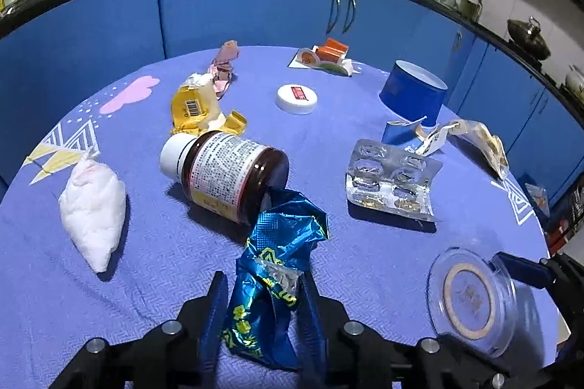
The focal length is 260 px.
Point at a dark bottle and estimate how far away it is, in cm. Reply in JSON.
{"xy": [225, 172], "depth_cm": 11.8}
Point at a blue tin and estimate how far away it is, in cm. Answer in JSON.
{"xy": [413, 92], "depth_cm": 21.9}
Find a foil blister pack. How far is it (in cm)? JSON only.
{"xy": [390, 179], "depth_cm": 17.4}
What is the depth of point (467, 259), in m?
0.145
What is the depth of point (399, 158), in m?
0.163
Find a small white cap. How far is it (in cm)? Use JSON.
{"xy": [174, 151], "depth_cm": 13.3}
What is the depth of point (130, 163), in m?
0.173
